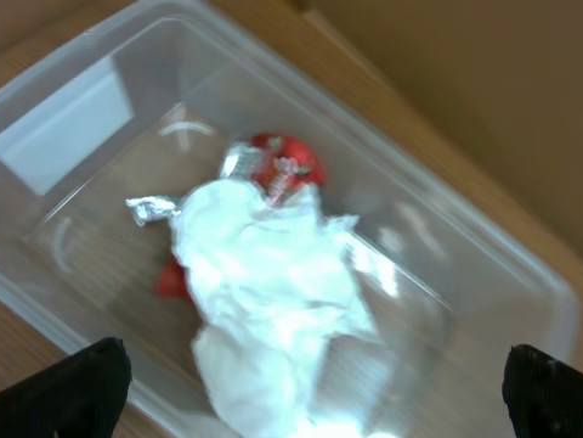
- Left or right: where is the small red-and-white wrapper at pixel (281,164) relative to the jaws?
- Left, no doubt.
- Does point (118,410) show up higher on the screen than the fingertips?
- No.
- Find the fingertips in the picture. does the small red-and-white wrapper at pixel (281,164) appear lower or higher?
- In the picture, the small red-and-white wrapper at pixel (281,164) appears higher than the fingertips.
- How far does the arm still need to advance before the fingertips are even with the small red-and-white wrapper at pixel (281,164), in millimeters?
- 190 mm more.
